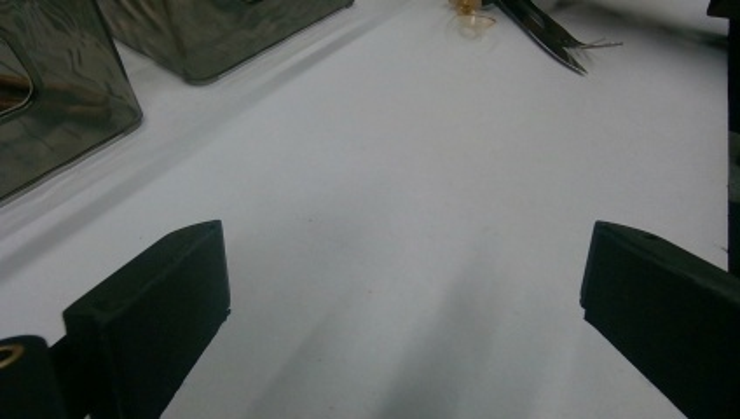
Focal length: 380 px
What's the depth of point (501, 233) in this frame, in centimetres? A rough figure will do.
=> Roughly 17 centimetres from the viewpoint.
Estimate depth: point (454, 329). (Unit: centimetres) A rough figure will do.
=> It's roughly 14 centimetres from the lens.
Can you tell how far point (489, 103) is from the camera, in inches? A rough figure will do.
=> It's roughly 9 inches from the lens.
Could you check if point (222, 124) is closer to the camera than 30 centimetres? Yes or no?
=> yes
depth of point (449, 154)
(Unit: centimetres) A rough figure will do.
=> 20 centimetres or so.
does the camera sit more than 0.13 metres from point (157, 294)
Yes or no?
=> no
